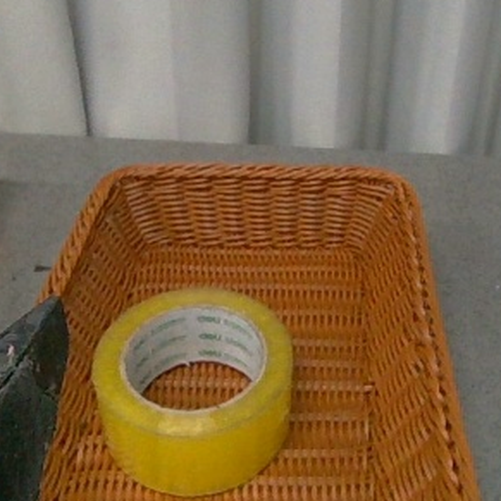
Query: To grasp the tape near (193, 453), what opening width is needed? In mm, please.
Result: about 101 mm
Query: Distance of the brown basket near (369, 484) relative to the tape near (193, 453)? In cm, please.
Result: about 10.1 cm
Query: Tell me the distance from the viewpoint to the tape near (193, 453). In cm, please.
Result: about 34.3 cm
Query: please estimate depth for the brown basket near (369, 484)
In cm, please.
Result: about 37.2 cm
